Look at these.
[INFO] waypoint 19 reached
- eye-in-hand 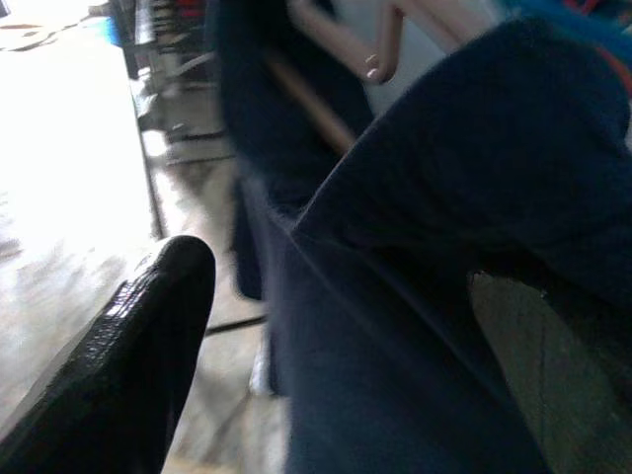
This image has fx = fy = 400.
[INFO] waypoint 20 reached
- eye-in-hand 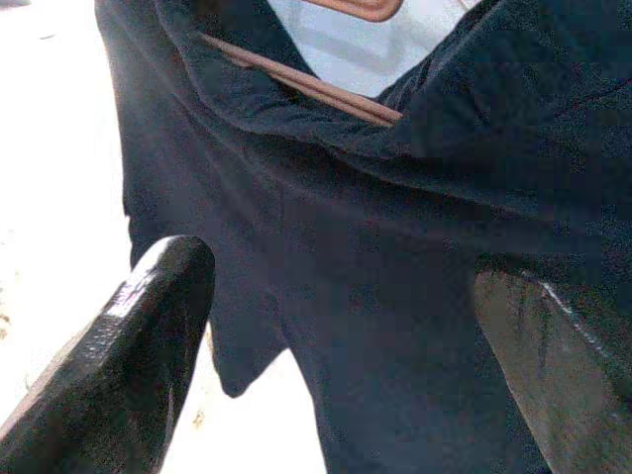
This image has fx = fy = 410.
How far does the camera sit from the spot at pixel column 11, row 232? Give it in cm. 92.7
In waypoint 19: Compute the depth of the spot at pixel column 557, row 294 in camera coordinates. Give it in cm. 6.9
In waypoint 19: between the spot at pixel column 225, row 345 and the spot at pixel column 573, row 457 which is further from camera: spot at pixel column 225, row 345
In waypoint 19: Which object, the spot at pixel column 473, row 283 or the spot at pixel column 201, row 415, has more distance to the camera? spot at pixel column 201, row 415
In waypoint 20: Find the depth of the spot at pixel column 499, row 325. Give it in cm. 8.8
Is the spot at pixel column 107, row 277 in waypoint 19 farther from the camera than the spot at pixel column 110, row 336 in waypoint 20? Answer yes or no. yes
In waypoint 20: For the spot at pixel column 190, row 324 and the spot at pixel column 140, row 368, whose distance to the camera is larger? spot at pixel column 190, row 324
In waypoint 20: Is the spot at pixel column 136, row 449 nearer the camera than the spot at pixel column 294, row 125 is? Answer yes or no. yes
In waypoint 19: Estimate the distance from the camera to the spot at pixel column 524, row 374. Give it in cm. 7.7
